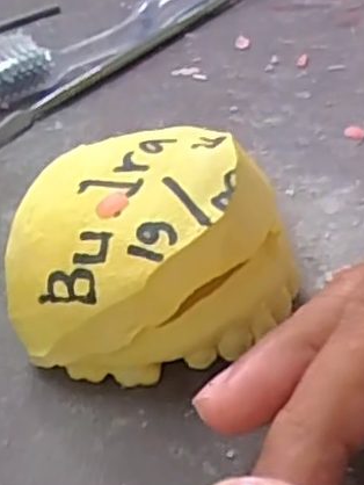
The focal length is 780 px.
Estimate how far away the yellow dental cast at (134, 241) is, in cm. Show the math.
Opposite edges: (3, 263), (298, 265)
Real span ≈ 6.3 cm
Apparent span = √((298 − 3)² + (265 − 263)²) = 295 px
Depth = focal length × real span / apparent span = 780 × 6.3 / 295 = 16.7 cm
